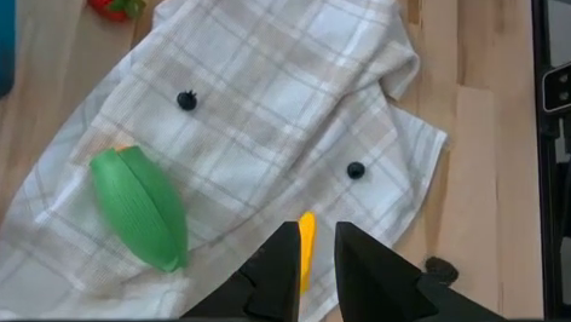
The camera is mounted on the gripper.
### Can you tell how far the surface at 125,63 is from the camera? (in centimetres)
30.4 cm.

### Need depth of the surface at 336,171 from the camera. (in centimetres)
34.1 cm.

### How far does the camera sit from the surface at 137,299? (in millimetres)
262 mm.

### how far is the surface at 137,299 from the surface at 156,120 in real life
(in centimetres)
12.8 cm.

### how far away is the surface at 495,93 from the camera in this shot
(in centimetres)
40.4 cm.

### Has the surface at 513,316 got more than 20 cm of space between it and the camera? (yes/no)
Yes.

